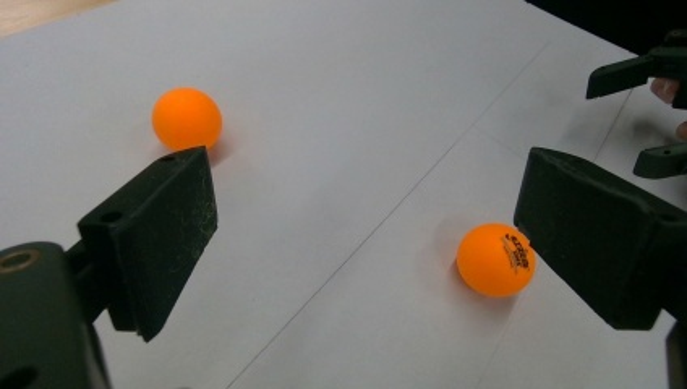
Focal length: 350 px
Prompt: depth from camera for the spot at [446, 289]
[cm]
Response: I'd say 20 centimeters.

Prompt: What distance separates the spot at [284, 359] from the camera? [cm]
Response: Roughly 17 centimeters.

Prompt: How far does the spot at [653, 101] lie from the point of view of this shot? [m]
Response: Roughly 0.35 meters from the viewpoint.

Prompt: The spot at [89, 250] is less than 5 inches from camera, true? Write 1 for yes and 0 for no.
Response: 1

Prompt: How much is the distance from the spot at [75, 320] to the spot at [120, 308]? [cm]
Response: My estimate is 2 centimeters.

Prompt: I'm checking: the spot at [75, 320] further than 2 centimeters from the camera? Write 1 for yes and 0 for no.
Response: 1

